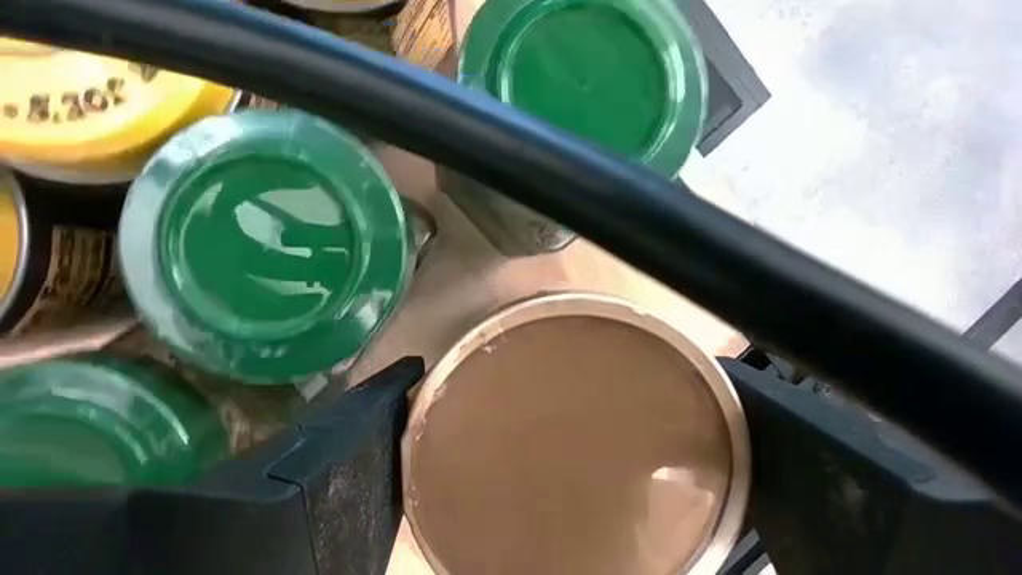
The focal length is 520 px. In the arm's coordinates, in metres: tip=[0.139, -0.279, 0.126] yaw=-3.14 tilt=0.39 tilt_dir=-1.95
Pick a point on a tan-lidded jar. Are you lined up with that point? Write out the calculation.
Tan-lidded jar: pixel (575, 432)
Spot straight below the gripper: (569, 379)
Offset right in the picture ~ -0.005 m
Offset up in the picture ~ -0.005 m
Picture right, in the arm's axes = (cos(yaw), sin(yaw)) = (cos(-3.14), sin(-3.14)) = (-1.000, -0.002)
Picture up, in the arm's axes = (-sin(yaw), cos(yaw)) = (0.002, -1.000)
Move = offset right * picture right + offset up * picture up = -0.005 * (-1.000, -0.002) + (-0.005) * (0.002, -1.000) = (0.005, 0.005) m
New position = tip + move = (0.139, -0.279) + (0.005, 0.005) = (0.144, -0.274) m
Distance to move = sqrt(0.005**2 + 0.005**2) = 0.007 m
Lined up (within 0.02 m)? 0.007 < 0.02, so yes
